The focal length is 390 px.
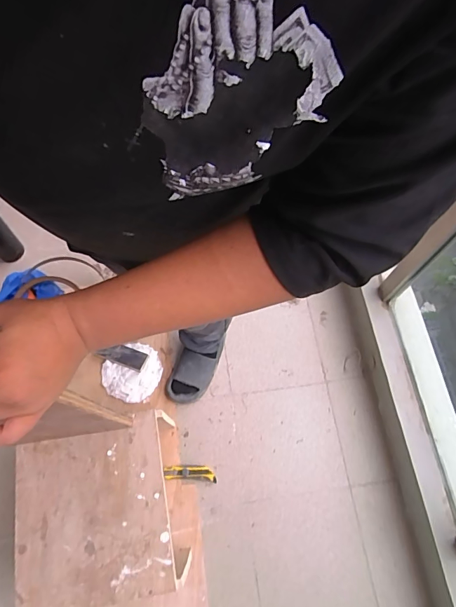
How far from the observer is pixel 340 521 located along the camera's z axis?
1.08 m

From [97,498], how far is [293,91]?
85.6 centimetres

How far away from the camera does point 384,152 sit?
228mm

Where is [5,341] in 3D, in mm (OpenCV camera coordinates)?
(-163, 28, 288)

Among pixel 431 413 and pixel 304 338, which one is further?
pixel 304 338

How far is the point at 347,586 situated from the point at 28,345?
1114 millimetres

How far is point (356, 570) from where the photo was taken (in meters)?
1.04

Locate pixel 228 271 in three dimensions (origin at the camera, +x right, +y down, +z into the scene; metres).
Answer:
(0.000, -0.027, 0.328)

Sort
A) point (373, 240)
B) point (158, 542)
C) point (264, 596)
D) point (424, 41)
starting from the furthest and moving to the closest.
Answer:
point (264, 596)
point (158, 542)
point (373, 240)
point (424, 41)

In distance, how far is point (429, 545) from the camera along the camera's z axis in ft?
3.28

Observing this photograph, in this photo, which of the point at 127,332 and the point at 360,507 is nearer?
the point at 127,332

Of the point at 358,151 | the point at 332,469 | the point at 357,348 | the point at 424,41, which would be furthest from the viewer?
the point at 357,348

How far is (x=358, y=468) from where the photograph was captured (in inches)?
44.31

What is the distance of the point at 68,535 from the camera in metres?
0.78

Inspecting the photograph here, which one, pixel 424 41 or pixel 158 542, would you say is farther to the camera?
pixel 158 542

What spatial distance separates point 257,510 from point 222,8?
1163 mm

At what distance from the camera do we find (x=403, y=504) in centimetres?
108.7

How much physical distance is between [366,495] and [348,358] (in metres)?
0.39

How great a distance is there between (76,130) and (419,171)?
210mm

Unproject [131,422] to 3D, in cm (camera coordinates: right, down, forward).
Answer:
(-20.8, 25.6, 84.6)

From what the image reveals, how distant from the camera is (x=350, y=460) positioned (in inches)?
44.83

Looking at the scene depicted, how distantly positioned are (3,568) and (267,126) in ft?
4.33

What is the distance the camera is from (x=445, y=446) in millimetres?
1051
